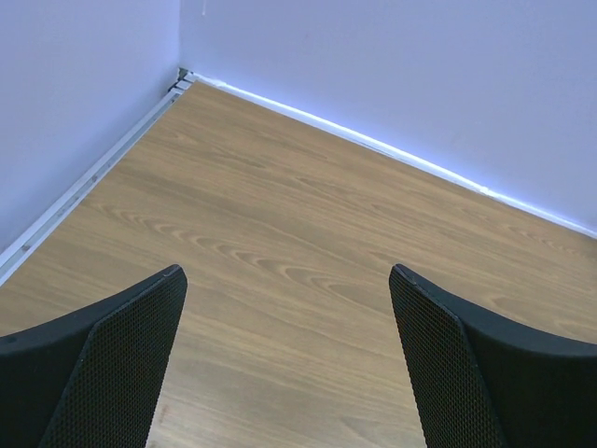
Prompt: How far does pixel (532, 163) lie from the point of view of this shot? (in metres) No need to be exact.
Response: 0.64

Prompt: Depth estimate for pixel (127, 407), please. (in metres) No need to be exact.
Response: 0.10

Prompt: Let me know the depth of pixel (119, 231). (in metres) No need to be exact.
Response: 0.42

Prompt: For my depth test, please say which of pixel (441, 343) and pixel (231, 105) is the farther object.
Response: pixel (231, 105)

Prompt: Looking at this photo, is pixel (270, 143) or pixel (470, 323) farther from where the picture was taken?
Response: pixel (270, 143)

